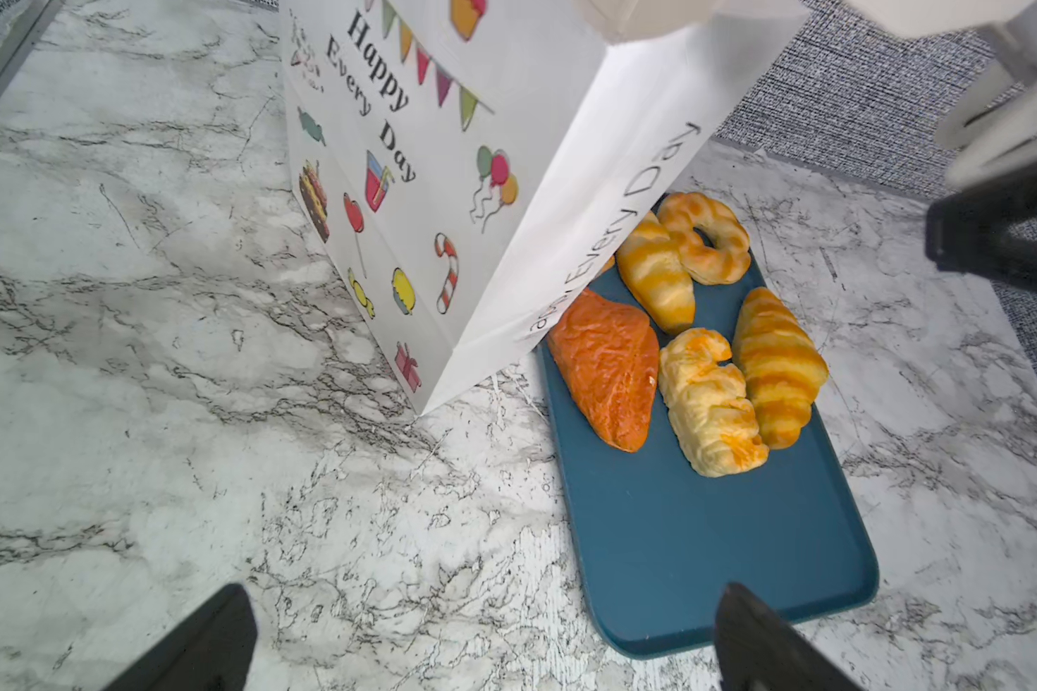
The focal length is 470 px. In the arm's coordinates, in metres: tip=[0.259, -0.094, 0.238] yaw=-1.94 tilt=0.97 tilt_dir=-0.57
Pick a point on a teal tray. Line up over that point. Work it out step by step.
Teal tray: at (698, 551)
Going straight down, the gripper lands at: (371, 605)
Error right in the picture: about 0.242 m
Error up in the picture: about 0.032 m
Picture right, in the arm's axes = (cos(yaw), sin(yaw)) = (cos(-1.94), sin(-1.94)) = (-0.361, -0.933)
Picture up, in the arm's axes = (-sin(yaw), cos(yaw)) = (0.933, -0.361)
Move = error right * picture right + error up * picture up = 0.242 * (-0.361, -0.933) + 0.032 * (0.933, -0.361) = (-0.058, -0.237) m
Goal = tip + move = (0.259, -0.094) + (-0.058, -0.237) = (0.201, -0.331) m
Distance to move = sqrt((-0.058)^2 + (-0.237)^2) = 0.244 m
Already lined up (within 0.02 m)? 0.244 >= 0.02, so no
